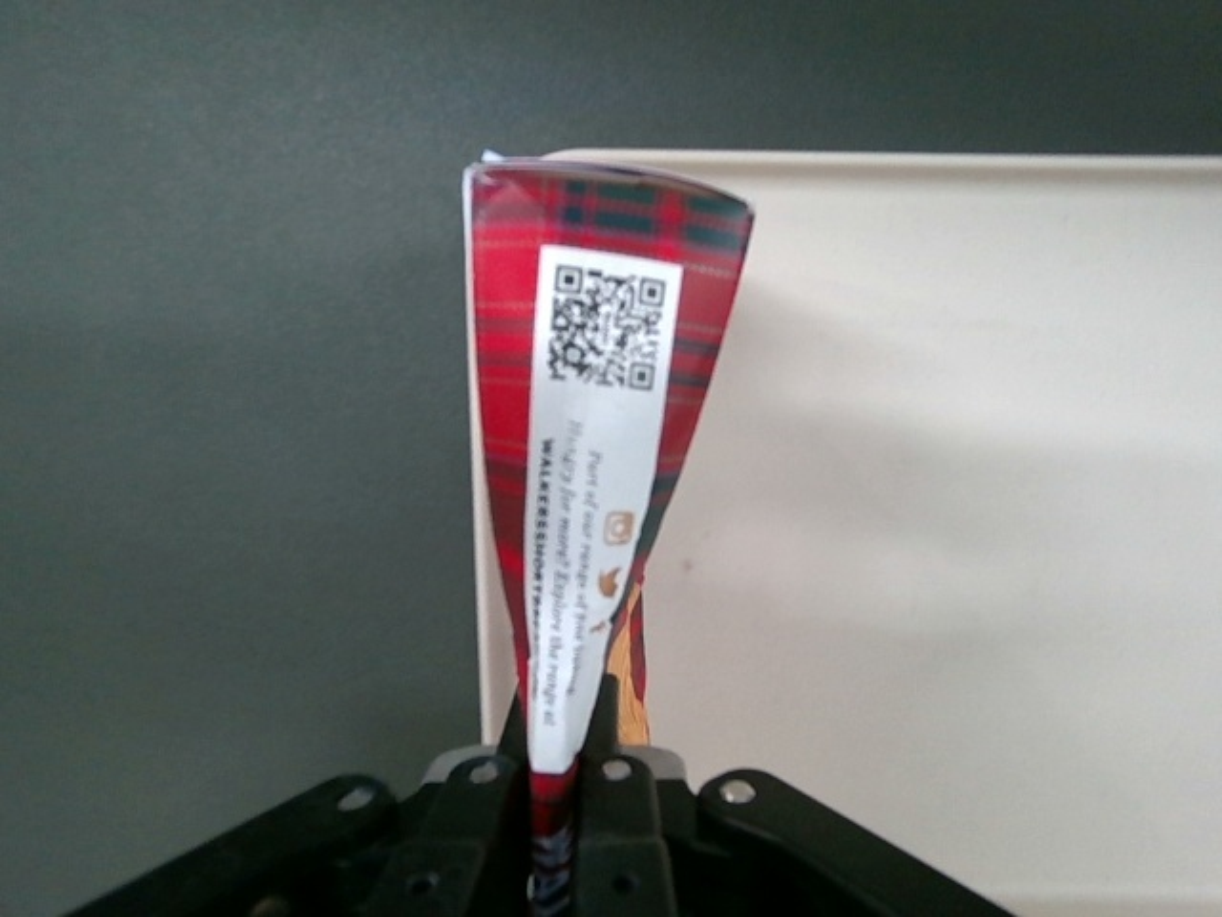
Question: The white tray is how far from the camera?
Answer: 24.8 cm from the camera.

